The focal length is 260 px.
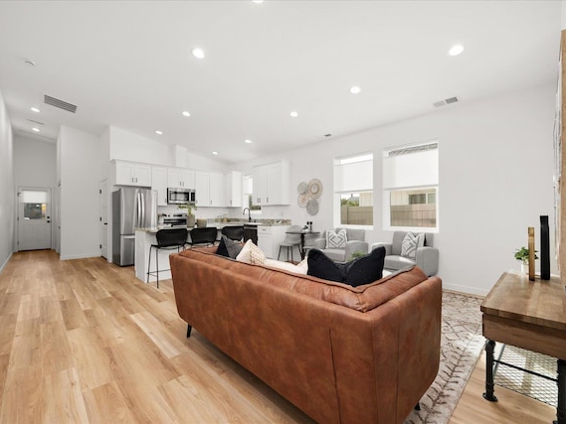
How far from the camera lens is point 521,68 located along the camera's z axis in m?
2.98

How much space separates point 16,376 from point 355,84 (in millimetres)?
4454

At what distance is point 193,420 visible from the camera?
1512 mm

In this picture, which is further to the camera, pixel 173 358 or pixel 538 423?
pixel 173 358

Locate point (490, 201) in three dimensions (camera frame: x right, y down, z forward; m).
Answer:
(2.89, -0.15, 3.68)

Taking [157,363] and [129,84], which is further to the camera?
[129,84]

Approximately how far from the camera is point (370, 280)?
1.45 m

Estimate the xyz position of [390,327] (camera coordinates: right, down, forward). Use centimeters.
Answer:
(44, 48, 109)

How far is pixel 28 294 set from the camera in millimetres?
3870

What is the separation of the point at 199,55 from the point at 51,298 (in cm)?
388

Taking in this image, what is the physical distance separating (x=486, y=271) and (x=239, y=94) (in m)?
4.51

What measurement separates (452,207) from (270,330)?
3748 mm

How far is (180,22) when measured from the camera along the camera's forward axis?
284cm

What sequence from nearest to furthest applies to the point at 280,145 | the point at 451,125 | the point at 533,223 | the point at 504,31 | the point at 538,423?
the point at 538,423 < the point at 504,31 < the point at 533,223 < the point at 451,125 < the point at 280,145

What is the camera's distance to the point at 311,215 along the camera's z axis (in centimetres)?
598

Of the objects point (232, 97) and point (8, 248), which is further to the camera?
point (8, 248)

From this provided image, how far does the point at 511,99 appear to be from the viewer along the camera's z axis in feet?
11.5

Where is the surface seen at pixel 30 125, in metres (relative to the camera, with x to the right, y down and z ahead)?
(-6.69, -2.29, 6.99)

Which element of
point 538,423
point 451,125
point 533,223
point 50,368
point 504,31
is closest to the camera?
point 538,423

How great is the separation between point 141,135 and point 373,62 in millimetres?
5920

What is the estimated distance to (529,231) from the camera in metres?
2.13

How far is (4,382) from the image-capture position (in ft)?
6.09

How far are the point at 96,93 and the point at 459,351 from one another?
640cm
